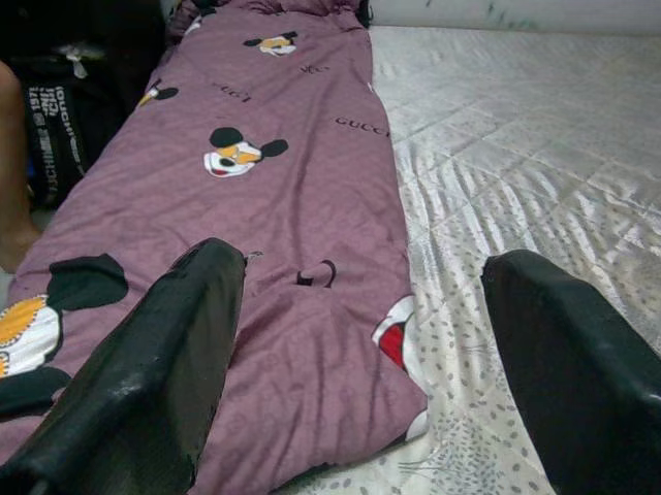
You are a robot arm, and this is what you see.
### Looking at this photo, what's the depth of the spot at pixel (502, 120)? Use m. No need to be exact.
0.86

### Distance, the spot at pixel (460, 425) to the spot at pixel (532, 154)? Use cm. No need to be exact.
55

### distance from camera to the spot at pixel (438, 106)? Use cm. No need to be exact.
89

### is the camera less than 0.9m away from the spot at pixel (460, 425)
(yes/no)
yes

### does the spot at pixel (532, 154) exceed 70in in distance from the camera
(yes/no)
no

